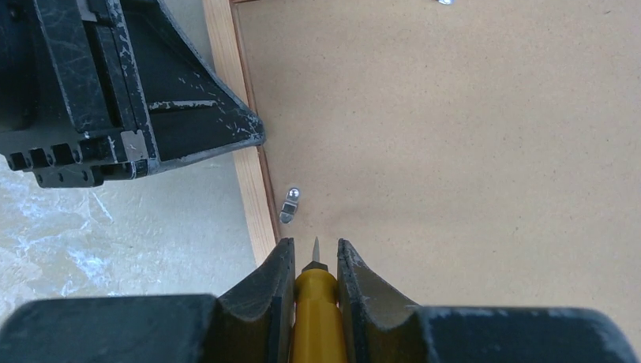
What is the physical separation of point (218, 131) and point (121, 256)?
4.64 inches

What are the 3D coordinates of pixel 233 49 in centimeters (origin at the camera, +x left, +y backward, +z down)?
(4.6, -18.4, -7.0)

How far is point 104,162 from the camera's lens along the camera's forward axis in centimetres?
10.3

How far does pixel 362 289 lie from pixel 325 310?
1.8 centimetres

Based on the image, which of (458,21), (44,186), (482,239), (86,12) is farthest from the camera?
(482,239)

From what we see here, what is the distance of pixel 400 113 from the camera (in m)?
0.204

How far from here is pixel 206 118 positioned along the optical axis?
0.516 feet

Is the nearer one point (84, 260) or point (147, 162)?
point (147, 162)

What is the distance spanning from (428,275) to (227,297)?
6.84 inches

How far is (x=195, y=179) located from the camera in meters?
0.211

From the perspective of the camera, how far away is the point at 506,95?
20.7cm

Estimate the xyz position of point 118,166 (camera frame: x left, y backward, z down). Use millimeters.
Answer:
(68, -115, -5)

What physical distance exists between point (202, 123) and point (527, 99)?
189 millimetres

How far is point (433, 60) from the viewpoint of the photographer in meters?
0.200

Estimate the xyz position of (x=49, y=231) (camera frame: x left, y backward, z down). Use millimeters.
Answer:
(168, -210, 31)

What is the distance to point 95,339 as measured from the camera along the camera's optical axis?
32mm

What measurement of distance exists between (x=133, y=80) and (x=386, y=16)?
14.0 centimetres

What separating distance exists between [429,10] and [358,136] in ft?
0.266

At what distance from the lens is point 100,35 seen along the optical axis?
10.6cm

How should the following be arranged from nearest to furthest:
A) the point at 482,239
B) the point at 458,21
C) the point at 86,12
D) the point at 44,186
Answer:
the point at 86,12 < the point at 44,186 < the point at 458,21 < the point at 482,239

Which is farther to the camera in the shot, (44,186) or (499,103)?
(499,103)

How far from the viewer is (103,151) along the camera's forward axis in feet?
0.331
